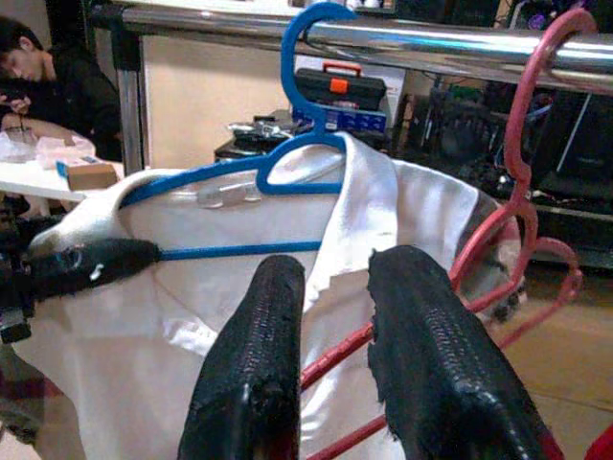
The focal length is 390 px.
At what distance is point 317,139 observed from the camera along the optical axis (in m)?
0.267

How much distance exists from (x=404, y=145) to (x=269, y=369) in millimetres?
1063

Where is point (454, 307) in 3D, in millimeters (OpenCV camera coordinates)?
(28, 15, 71)

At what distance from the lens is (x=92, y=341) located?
0.887 feet

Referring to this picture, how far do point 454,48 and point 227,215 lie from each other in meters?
0.174

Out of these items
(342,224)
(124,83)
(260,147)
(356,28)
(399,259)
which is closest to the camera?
(399,259)

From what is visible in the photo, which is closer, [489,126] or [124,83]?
[124,83]

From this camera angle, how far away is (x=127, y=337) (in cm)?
28.2

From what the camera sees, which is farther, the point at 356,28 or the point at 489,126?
the point at 489,126

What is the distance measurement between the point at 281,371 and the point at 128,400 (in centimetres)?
30.1

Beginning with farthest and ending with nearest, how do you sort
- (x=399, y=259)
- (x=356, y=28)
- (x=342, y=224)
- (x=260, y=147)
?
(x=260, y=147), (x=342, y=224), (x=356, y=28), (x=399, y=259)

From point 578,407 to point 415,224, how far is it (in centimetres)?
94.9

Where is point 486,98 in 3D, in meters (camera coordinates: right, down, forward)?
(0.502, -0.351, 1.056)

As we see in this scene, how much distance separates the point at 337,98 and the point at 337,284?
1019mm

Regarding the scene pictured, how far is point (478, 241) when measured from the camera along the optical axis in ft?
0.712

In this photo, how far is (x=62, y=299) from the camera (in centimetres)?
25.4

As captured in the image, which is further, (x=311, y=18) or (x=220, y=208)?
(x=220, y=208)

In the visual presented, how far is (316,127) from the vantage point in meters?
0.268

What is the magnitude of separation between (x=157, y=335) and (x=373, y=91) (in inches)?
41.01

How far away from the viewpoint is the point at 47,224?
24.9 cm

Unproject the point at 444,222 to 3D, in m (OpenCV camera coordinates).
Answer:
(0.107, -0.003, 0.293)

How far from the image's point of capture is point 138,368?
298 millimetres

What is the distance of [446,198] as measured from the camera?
289 mm
